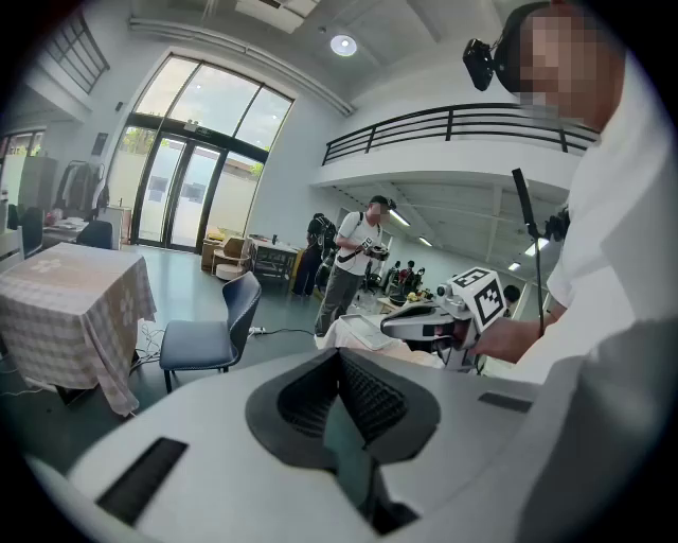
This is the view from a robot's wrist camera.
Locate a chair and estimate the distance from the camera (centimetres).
x=201, y=339, 70 centimeters

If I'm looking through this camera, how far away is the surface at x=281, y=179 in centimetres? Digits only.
346

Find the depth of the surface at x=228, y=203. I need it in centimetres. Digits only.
315

